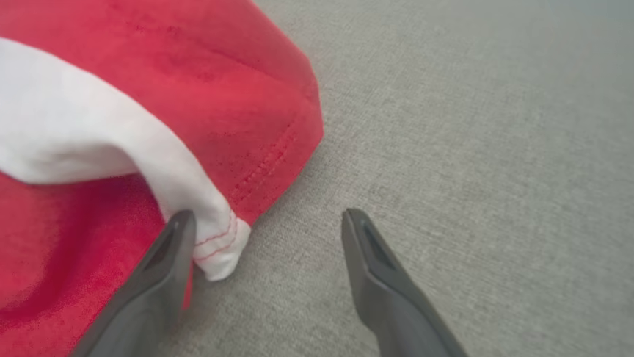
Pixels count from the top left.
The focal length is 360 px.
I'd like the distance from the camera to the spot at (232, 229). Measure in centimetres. 11.0 centimetres.
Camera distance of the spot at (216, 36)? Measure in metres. 0.093 metres.
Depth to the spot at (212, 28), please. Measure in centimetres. 9.2 centimetres.
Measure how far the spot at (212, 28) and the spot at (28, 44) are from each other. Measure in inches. 1.8 inches.
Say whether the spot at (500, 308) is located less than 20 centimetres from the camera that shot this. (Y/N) Y.
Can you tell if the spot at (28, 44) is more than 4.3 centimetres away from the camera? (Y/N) Y.
